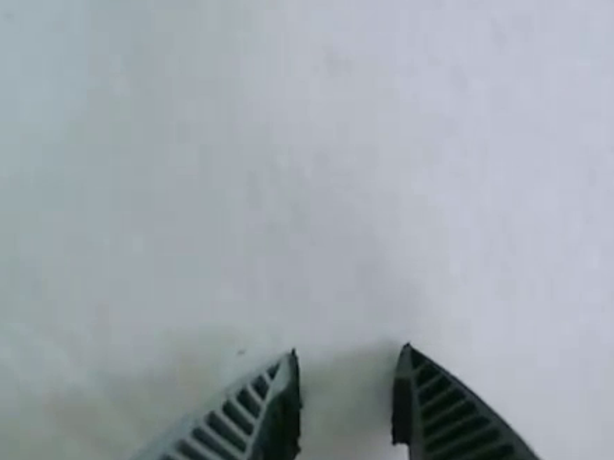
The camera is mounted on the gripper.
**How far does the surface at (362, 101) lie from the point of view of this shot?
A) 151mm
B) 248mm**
A) 151mm

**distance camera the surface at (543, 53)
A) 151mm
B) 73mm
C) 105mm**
A) 151mm

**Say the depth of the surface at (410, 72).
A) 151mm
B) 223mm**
A) 151mm

